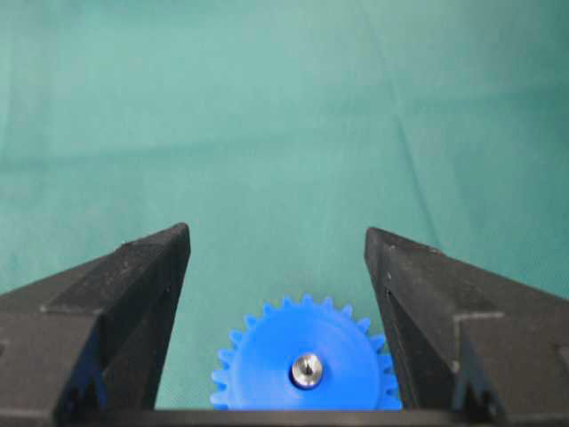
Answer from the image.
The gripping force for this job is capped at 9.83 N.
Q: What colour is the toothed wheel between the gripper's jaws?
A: Bright blue
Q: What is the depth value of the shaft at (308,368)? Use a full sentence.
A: Along the camera's viewing axis, the shaft at (308,368) is 226 millimetres out.
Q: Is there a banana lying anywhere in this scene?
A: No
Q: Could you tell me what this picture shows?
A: A toothed gear with a small shiny metal piece near its middle sits between two dark gripper jaws, with a creased green surface behind it.
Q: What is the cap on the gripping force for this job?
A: The gripping force is capped at 9.83 N.
